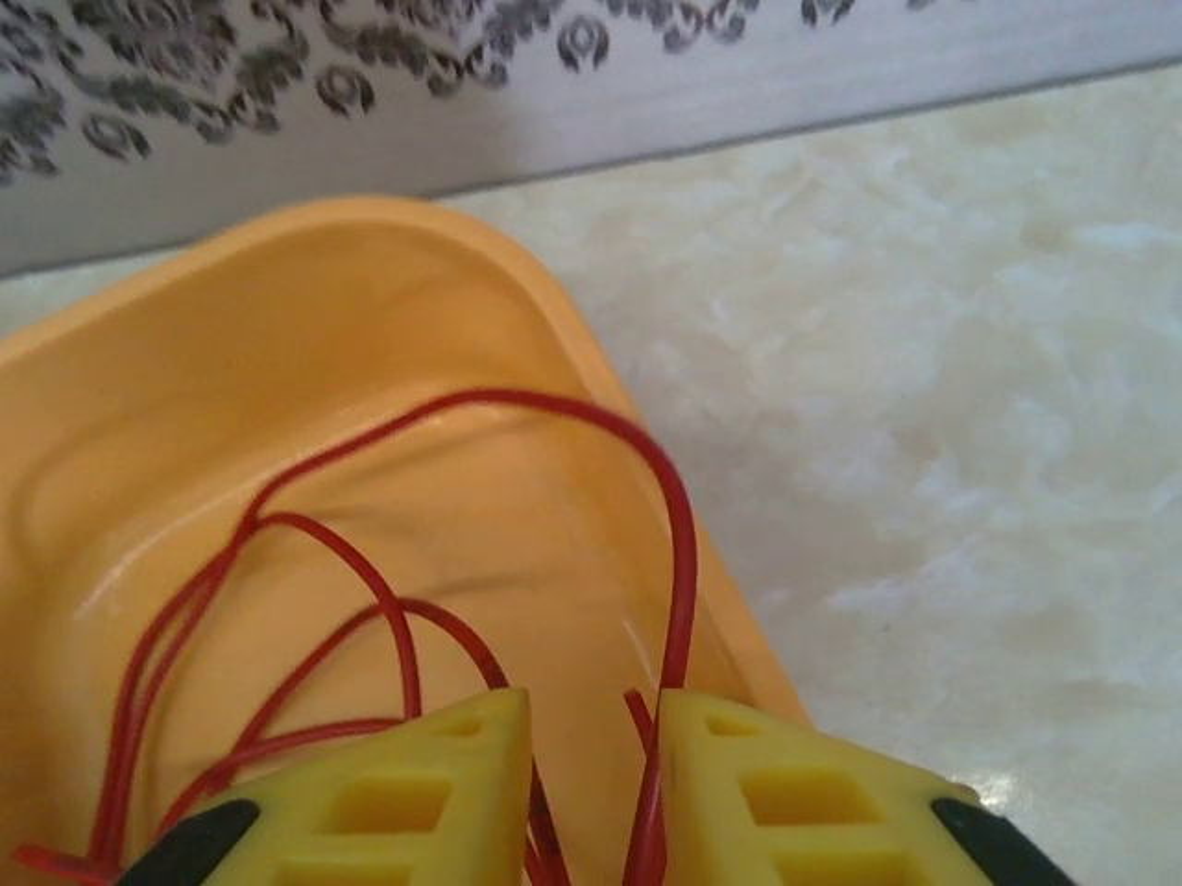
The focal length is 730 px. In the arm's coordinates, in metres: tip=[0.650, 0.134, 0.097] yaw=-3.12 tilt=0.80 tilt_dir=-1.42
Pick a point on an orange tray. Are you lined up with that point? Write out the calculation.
Orange tray: pixel (154, 401)
Where the gripper would land if lowered straight down: (635, 717)
Offset right in the picture ≈ -0.101 m
Offset up in the picture ≈ 0.065 m
Picture right, in the arm's axes = (cos(yaw), sin(yaw)) = (cos(-3.12), sin(-3.12)) = (-1.000, -0.022)
Picture up, in the arm's axes = (-sin(yaw), cos(yaw)) = (0.022, -1.000)
Move = offset right × picture right + offset up × picture up = -0.101 × (-1.000, -0.022) + 0.065 × (0.022, -1.000) = (0.102, -0.063) m
Goal = tip + move = (0.650, 0.134) + (0.102, -0.063) = (0.752, 0.071) m
Distance to move = √(0.102² + (-0.063)²) = 0.120 m
Lined up (within 0.02 m)? 0.120 ≥ 0.02, so no
